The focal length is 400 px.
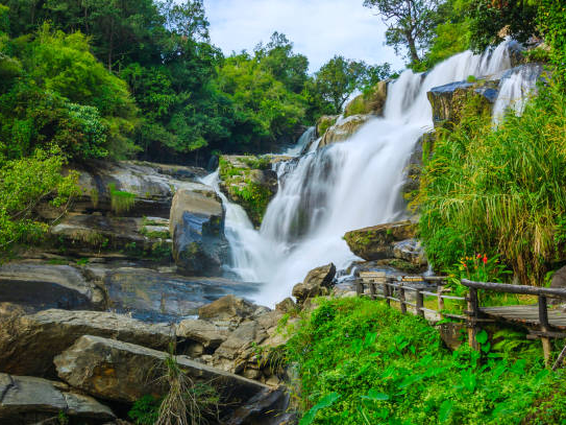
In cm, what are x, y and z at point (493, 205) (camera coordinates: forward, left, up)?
(687, -358, 13)

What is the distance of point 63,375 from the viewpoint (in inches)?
230

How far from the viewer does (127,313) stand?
11156 millimetres

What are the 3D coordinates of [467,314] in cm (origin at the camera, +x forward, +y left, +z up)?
(485, -222, -123)

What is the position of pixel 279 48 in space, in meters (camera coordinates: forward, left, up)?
(48.37, 0.39, 19.72)

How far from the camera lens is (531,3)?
32.1ft

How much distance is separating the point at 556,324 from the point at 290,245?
14.3 m

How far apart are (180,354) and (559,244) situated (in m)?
7.49

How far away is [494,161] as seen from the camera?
24.4ft

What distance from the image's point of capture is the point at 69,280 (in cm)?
1072

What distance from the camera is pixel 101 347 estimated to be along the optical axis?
592 centimetres

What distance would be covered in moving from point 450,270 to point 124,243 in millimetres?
13019

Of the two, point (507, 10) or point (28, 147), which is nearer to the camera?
point (507, 10)

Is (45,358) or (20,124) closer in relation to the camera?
(45,358)

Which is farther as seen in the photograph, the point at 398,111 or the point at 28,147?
the point at 398,111

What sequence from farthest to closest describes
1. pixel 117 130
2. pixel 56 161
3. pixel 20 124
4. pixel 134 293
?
pixel 117 130, pixel 20 124, pixel 134 293, pixel 56 161

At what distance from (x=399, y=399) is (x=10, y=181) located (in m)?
9.00

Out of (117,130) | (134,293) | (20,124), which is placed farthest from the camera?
(117,130)

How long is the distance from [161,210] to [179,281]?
4.79 metres

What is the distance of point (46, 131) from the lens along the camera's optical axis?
16114mm

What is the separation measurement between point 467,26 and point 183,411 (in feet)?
48.7

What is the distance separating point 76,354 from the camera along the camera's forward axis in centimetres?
589

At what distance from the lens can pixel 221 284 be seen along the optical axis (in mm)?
14777
